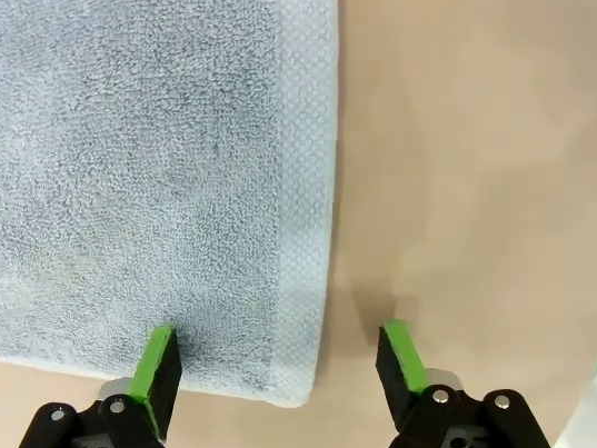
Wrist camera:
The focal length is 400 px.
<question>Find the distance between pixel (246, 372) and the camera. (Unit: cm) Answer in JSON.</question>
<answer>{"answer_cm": 16}</answer>
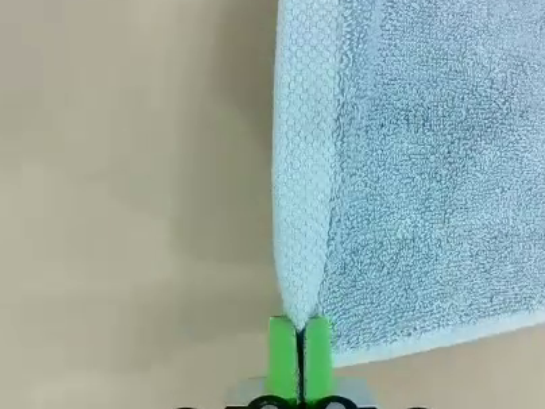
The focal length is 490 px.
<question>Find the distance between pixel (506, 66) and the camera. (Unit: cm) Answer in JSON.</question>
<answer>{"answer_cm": 16}</answer>
